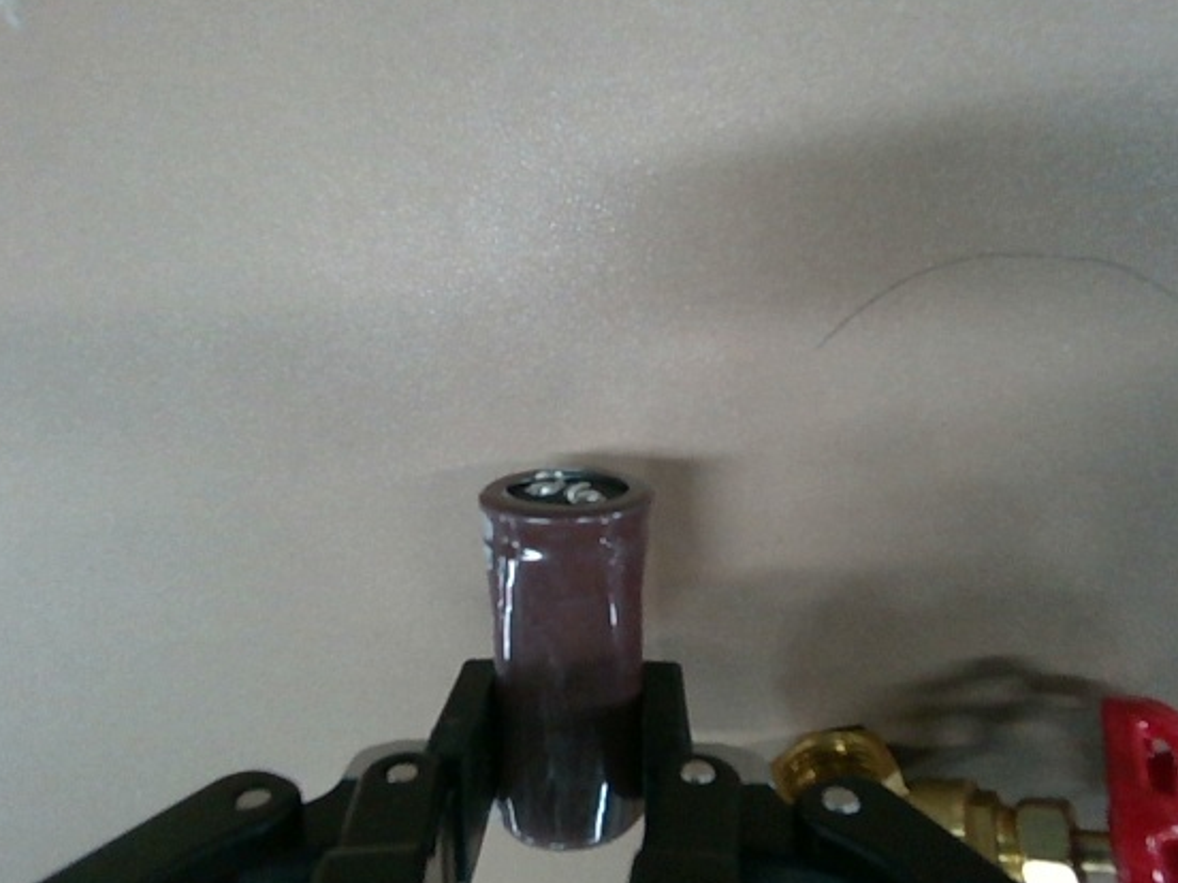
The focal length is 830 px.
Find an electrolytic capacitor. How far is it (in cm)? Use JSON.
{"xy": [564, 527], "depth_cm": 13.5}
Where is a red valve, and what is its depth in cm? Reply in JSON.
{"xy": [1166, 832], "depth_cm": 12.0}
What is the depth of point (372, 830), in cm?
10.2
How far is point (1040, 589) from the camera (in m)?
0.155
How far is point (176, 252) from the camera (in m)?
0.177
